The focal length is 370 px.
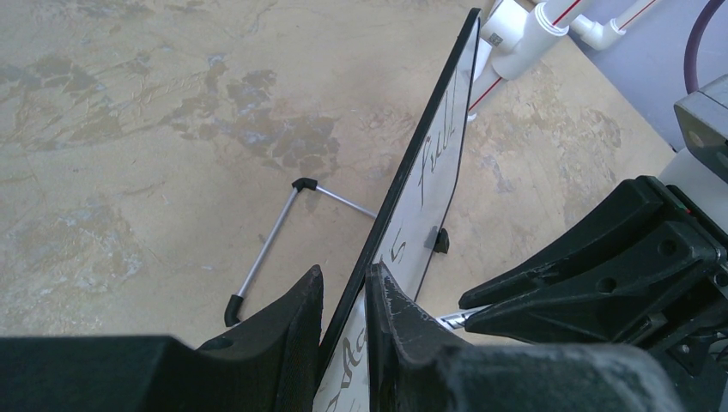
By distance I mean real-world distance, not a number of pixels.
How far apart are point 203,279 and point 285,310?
254 mm

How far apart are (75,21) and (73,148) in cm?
14.2

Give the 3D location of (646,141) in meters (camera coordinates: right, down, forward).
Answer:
(0.459, -0.113, 0.604)

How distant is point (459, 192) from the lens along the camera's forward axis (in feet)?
1.438

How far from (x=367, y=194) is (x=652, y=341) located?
26.8 cm

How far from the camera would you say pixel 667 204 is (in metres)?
0.186

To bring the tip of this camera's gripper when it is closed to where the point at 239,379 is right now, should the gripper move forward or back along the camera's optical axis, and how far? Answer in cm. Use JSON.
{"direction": "back", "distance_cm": 10.2}

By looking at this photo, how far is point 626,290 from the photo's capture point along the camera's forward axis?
0.183m

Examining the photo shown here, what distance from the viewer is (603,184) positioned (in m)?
0.530

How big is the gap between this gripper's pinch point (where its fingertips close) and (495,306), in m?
0.114

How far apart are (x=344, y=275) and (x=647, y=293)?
0.791 ft

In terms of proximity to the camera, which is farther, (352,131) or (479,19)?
(352,131)

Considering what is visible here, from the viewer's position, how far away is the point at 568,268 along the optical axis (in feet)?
0.718

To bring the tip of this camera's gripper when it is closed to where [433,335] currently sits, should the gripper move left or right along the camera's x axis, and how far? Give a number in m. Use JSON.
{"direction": "right", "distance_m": 0.021}

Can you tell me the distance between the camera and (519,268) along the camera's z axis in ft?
0.744

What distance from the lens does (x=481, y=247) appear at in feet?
1.382

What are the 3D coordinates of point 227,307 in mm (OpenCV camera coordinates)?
(-121, 83, 311)

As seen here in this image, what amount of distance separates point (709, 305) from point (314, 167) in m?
0.319

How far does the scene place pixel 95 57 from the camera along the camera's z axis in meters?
0.352

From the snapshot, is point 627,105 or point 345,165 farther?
point 627,105

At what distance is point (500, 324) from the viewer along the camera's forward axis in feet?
0.715

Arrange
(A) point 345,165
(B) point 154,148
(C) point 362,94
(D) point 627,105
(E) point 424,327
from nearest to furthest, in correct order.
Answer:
(E) point 424,327, (B) point 154,148, (A) point 345,165, (C) point 362,94, (D) point 627,105

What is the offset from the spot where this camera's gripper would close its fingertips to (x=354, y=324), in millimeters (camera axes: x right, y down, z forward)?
(2, 22, 1)

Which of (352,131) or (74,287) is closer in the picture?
(74,287)

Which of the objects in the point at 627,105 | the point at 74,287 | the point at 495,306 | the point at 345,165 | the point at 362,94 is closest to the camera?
the point at 495,306

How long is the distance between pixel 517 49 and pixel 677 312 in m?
0.233

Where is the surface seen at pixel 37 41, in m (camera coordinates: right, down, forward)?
(-0.309, -0.156, 0.339)
